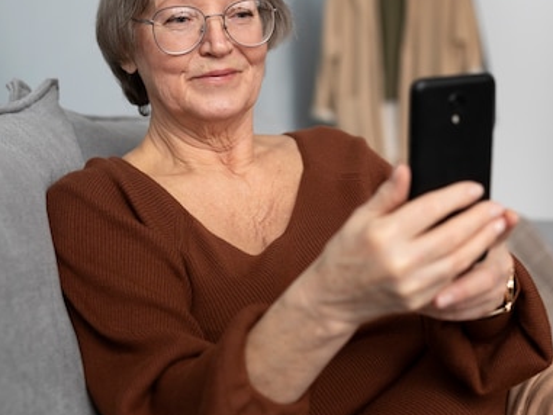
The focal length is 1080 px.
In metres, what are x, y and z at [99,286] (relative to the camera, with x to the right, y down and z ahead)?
(-0.18, 0.08, 1.12)

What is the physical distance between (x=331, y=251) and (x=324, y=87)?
3.17 metres

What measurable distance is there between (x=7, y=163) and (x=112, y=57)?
0.44 metres

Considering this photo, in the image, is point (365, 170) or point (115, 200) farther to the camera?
point (365, 170)

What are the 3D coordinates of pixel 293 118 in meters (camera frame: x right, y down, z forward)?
(0.07, -0.36, 4.31)

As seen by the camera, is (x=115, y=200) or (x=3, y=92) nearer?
(x=115, y=200)

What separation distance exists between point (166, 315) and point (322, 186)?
0.38 meters

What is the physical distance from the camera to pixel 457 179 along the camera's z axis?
1.02 m

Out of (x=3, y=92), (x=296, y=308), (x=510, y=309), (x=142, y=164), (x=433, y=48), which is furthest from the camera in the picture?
(x=433, y=48)

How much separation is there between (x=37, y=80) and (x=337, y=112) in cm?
223

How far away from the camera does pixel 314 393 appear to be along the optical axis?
1.24 metres

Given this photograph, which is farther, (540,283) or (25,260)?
(540,283)

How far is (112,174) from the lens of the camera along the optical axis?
1.27m

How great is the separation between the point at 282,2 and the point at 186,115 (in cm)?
23

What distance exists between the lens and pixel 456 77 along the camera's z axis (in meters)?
1.01

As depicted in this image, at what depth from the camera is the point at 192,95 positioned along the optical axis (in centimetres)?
142

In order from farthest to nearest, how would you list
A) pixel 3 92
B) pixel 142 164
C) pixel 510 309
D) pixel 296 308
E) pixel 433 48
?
pixel 433 48, pixel 3 92, pixel 142 164, pixel 510 309, pixel 296 308

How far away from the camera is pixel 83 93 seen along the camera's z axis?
6.96ft

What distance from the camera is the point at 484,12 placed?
14.2ft

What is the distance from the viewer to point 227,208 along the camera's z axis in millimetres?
1374

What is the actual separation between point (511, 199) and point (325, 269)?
3604 mm

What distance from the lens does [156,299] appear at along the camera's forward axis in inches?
44.0

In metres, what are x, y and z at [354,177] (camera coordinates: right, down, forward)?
(0.11, -0.04, 1.46)
